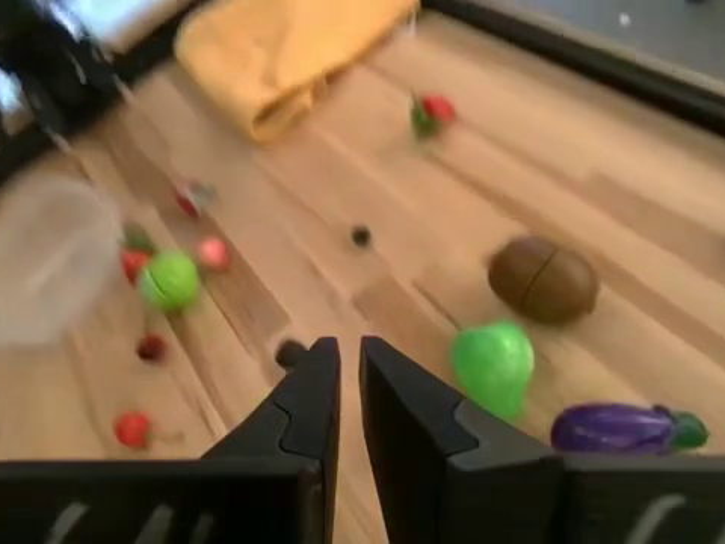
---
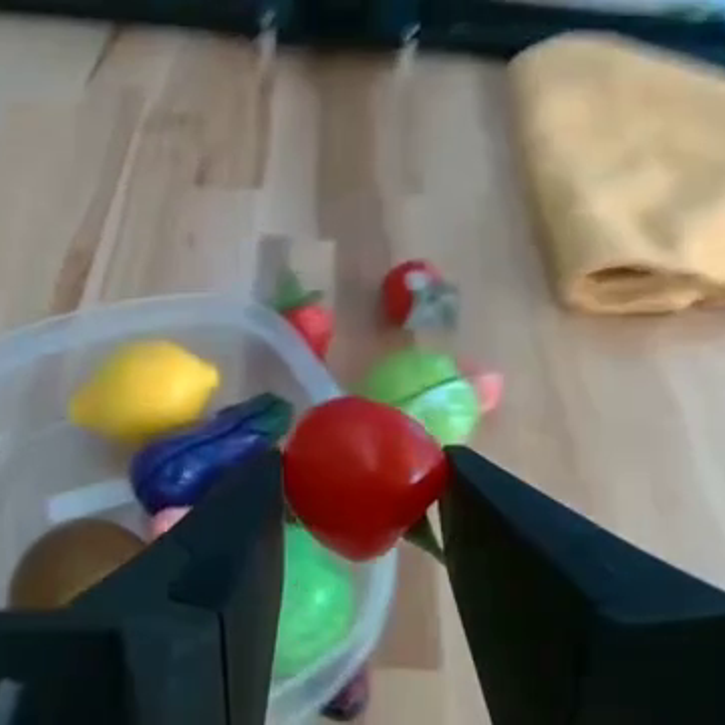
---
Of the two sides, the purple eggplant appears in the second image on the left.
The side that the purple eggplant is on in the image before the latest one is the right.
